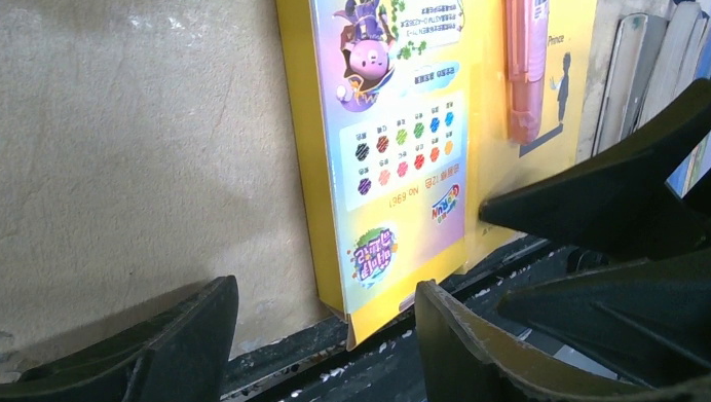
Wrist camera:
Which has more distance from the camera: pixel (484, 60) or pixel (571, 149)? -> Pixel (571, 149)
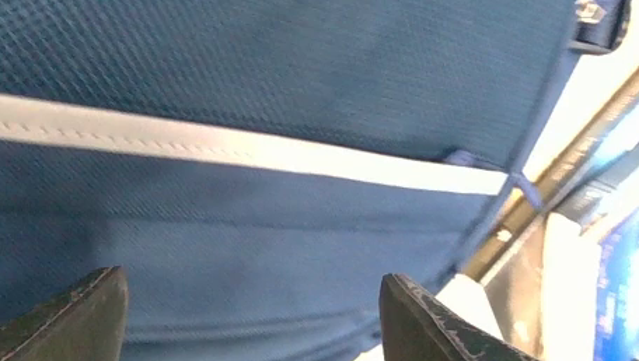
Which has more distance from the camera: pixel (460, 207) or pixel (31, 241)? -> Pixel (460, 207)
